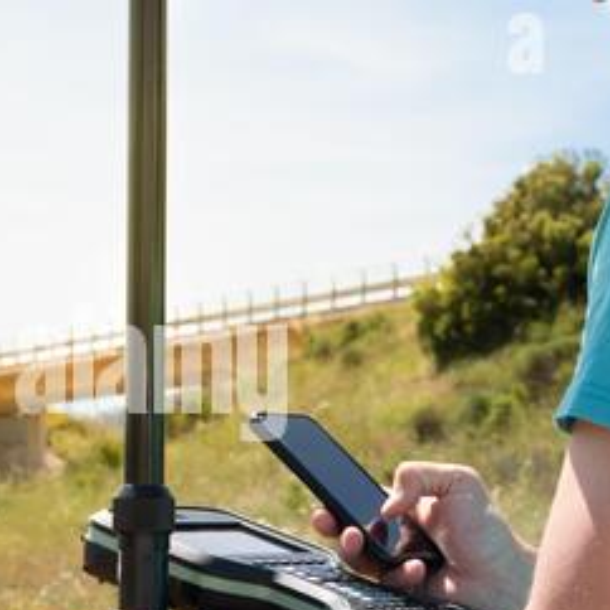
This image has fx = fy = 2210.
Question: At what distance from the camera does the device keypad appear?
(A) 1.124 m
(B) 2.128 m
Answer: (A) 1.124 m

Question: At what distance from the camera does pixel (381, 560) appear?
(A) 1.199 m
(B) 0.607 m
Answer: (A) 1.199 m

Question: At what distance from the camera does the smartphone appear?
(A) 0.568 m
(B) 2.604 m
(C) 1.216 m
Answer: (C) 1.216 m

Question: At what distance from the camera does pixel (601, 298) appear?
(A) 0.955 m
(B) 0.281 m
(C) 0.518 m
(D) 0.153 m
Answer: (A) 0.955 m

